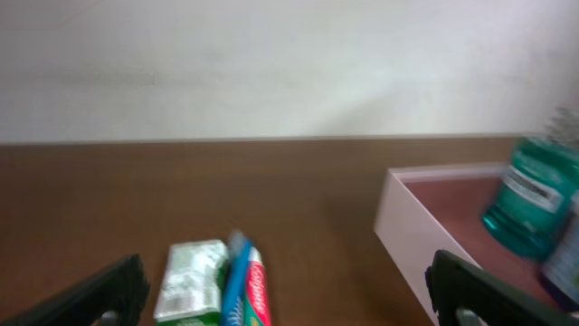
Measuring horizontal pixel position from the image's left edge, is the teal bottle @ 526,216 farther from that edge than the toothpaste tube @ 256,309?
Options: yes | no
yes
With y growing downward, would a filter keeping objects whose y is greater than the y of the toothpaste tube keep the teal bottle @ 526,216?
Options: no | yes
no
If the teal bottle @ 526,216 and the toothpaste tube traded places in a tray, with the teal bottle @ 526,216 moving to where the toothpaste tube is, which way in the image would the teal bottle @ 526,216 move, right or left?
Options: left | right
left
